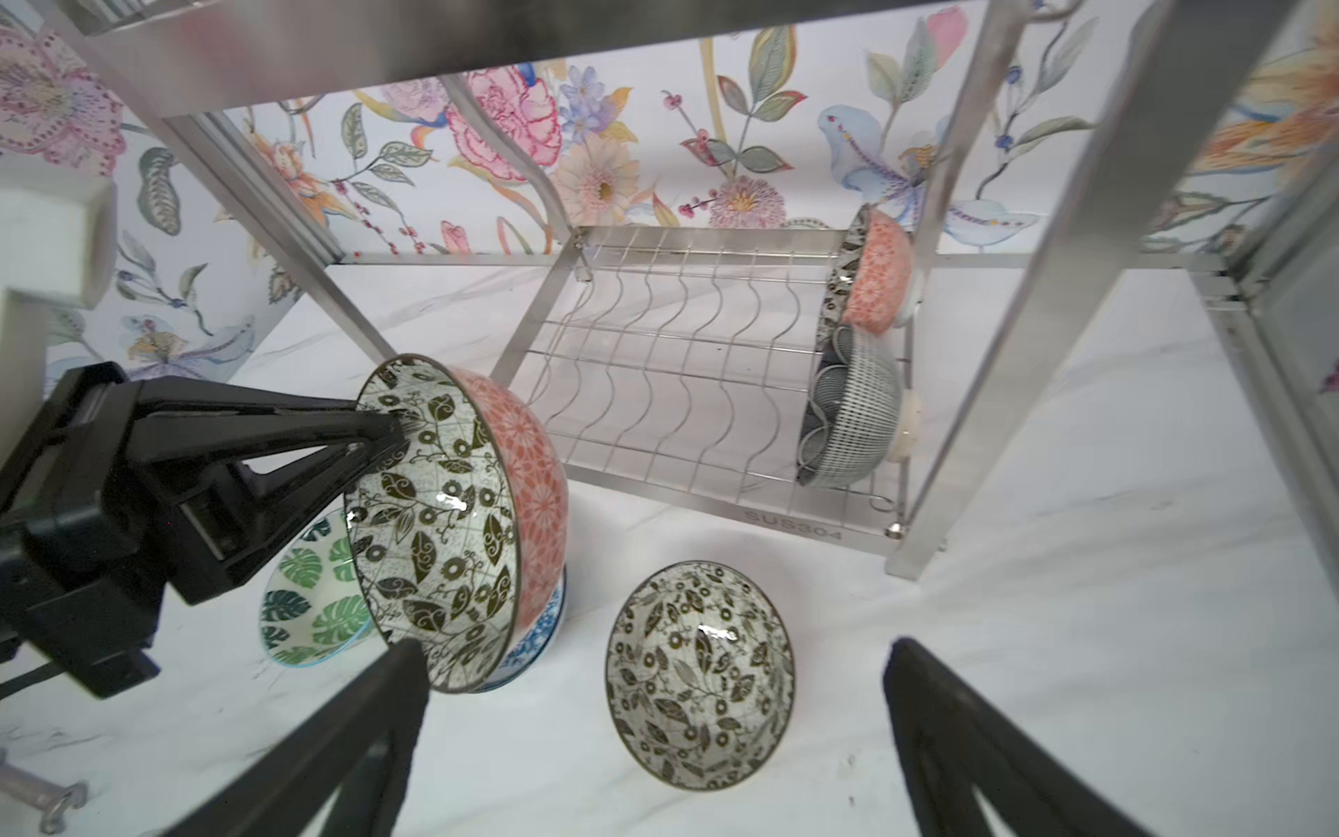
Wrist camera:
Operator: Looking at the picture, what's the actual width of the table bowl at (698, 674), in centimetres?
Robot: Around 11.5 cm.
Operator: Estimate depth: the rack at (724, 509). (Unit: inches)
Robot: Around 13.4 in.
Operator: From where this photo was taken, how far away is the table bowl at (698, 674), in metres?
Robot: Around 0.316 m.
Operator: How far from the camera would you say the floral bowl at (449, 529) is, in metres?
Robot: Around 0.221 m.
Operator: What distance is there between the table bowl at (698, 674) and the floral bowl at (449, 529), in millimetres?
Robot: Around 197 mm.
